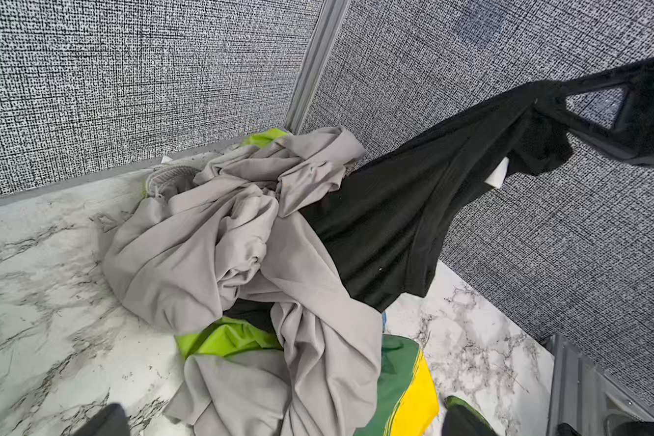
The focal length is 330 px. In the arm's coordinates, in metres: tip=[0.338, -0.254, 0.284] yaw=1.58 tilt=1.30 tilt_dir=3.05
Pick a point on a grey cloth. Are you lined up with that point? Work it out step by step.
Grey cloth: at (233, 258)
Going straight down, the gripper lands: below the picture
Error right in the picture ≈ 0.003 m
Error up in the picture ≈ 0.190 m
Picture right, in the arm's axes = (cos(yaw), sin(yaw)) = (cos(1.58), sin(1.58)) = (-0.009, 1.000)
Picture up, in the arm's axes = (-sin(yaw), cos(yaw)) = (-1.000, -0.009)
Move = error right * picture right + error up * picture up = 0.003 * (-0.009, 1.000) + 0.190 * (-1.000, -0.009) = (-0.190, 0.001) m
Goal = tip + move = (0.338, -0.254) + (-0.190, 0.001) = (0.148, -0.253) m
Length of the move = sqrt((-0.190)^2 + 0.001^2) = 0.190 m
Lined up (within 0.02 m)? 0.190 >= 0.02, so no
